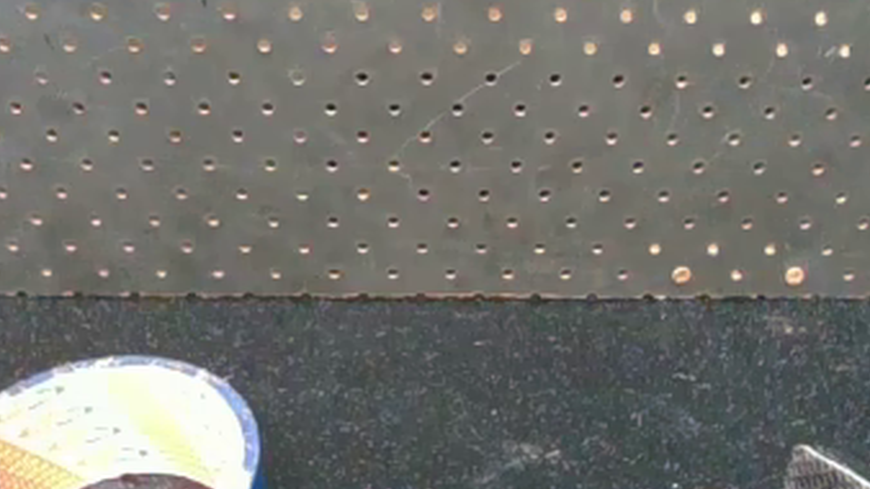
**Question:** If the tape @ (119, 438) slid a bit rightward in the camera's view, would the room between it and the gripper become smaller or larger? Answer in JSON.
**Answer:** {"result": "smaller"}

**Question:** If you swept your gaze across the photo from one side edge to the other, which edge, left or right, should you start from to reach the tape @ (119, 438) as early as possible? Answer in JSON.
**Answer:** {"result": "left"}

